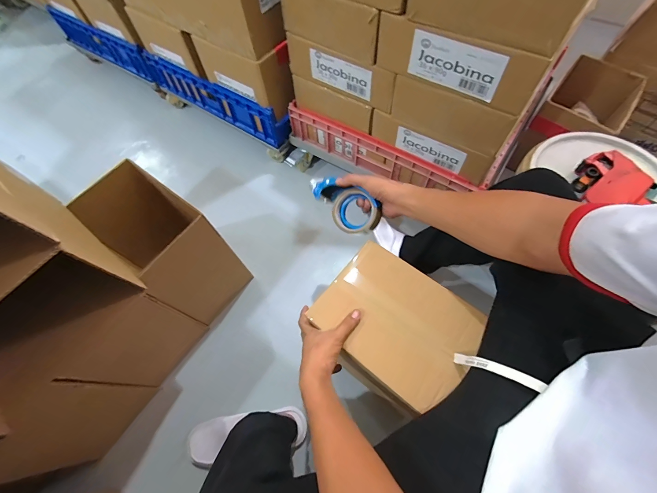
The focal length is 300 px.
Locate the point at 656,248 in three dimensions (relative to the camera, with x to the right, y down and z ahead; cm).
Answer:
(28.8, 0.2, 26.6)

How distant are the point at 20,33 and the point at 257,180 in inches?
79.95

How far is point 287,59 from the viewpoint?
893mm

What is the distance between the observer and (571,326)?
450 millimetres

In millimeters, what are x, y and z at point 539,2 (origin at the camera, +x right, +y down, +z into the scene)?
(322, -373, 462)

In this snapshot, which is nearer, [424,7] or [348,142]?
[424,7]

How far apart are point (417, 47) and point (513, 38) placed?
0.590 feet

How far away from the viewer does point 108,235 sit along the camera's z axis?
0.786m

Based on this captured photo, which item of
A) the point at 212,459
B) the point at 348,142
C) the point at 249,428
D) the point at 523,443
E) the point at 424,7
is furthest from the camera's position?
the point at 348,142

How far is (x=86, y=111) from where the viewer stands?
1.533m

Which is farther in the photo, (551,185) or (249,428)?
(249,428)

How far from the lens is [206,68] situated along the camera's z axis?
1.022 metres

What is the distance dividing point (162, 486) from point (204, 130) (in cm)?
116.9

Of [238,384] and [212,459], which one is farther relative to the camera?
[238,384]

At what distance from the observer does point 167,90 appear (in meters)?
1.290

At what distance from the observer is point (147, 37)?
1107mm

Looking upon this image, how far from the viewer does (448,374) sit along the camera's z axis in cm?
48.8

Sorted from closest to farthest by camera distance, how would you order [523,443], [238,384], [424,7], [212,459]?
[523,443] → [424,7] → [212,459] → [238,384]

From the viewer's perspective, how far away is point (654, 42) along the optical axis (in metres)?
0.850

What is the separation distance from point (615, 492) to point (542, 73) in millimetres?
604

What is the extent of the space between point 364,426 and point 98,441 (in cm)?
64.7

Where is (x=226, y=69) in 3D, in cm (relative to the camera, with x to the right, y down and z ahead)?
(-32.2, -56.2, 95.9)

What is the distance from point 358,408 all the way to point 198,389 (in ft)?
1.485
